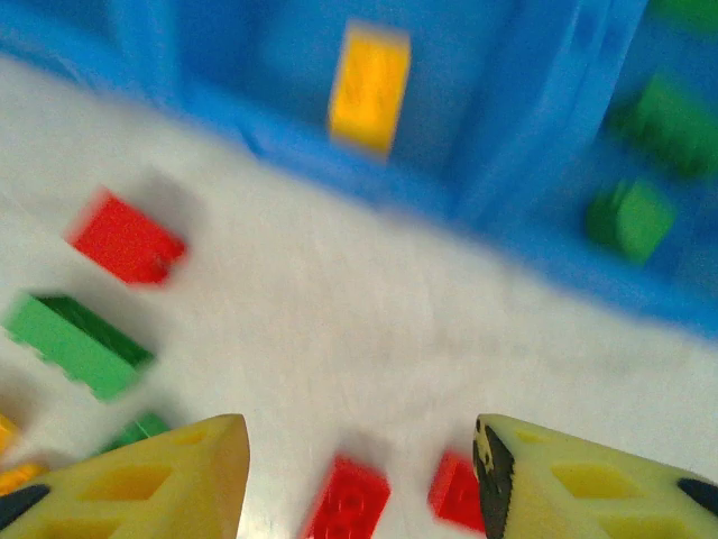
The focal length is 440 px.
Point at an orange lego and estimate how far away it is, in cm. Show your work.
Position in the image: (373, 73)
Opposite edges: (334, 81), (403, 97)
Size in pixels = √((403 − 334)² + (97 − 81)²) = 71 px
Real size ≈ 3.4 cm
Distance from the camera = focal length × real size / size in pixels = 440 × 3.4 / 71 = 21.1 cm
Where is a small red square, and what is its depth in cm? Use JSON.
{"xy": [350, 504], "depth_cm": 22.5}
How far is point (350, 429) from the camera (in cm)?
24.6
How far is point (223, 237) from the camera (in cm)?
24.5
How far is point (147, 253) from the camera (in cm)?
21.1
